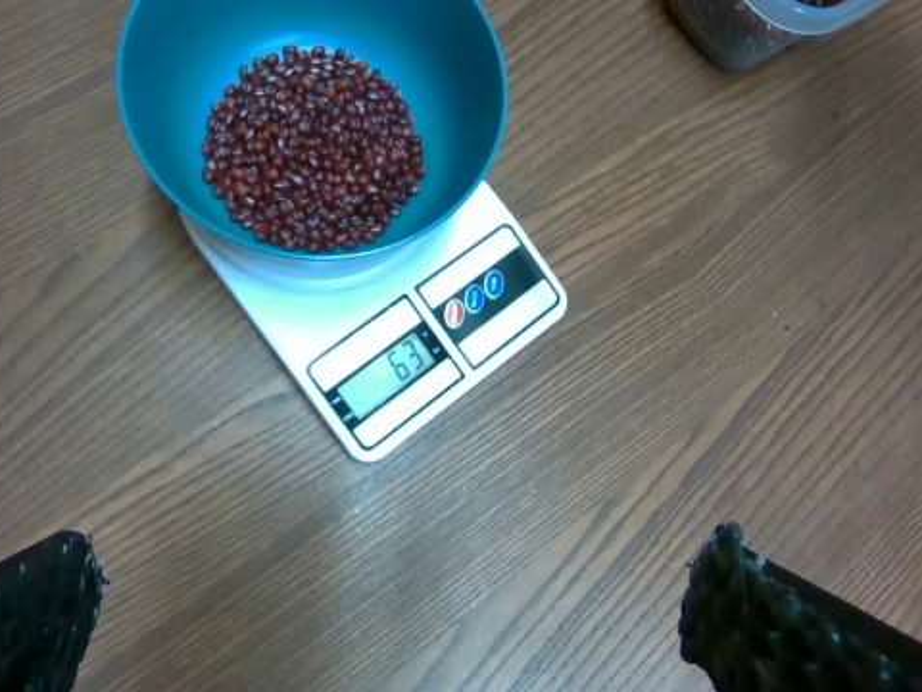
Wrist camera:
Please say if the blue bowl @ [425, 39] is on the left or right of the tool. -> The blue bowl @ [425, 39]? right.
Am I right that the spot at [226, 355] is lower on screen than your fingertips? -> No.
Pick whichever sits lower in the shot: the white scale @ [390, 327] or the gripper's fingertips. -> The gripper's fingertips are lower in the shot.
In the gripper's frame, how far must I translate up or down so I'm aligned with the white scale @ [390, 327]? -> You'd move 6.4 centimetres down.
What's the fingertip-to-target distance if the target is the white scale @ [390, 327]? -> Estimated at 24.0 centimetres.
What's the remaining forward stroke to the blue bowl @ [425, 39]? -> It's 28.1 centimetres.
